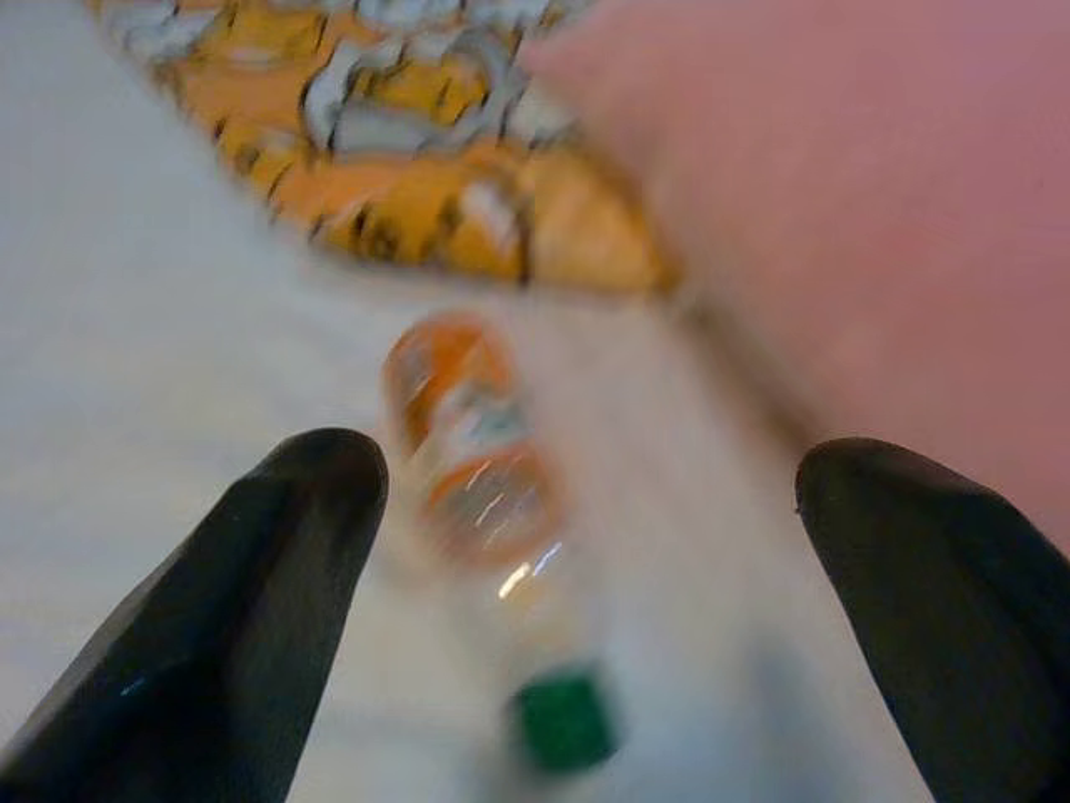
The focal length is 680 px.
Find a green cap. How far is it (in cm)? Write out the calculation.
Pixel: (560, 721)
Endpoints: (544, 674), (579, 772)
Size in the image = √((579 − 544)² + (772 − 674)²) = 104 px
Actual size ≈ 3.0 cm
Distance = focal length × actual size ÷ size in the image = 680 × 3.0 ÷ 104 = 19.6 cm
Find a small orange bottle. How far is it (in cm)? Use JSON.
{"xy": [477, 460], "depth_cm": 25.4}
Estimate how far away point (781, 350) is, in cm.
23.7
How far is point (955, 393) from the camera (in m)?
0.18
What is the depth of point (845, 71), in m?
0.23
